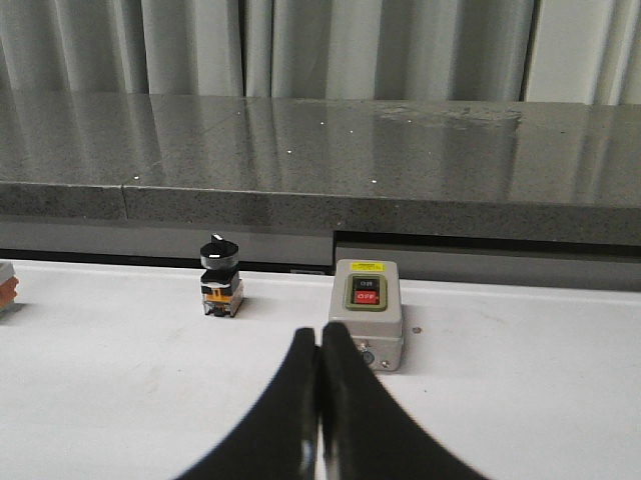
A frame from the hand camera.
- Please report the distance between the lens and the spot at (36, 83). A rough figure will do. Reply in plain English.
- The z-distance from the camera to the spot at (36, 83) is 104 cm.
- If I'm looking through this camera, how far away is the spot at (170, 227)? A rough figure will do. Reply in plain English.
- Along the camera's viewing axis, the spot at (170, 227) is 54 cm out.
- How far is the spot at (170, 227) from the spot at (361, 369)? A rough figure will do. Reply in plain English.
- A string stretched from the spot at (170, 227) to the spot at (361, 369) would measure 48 cm.
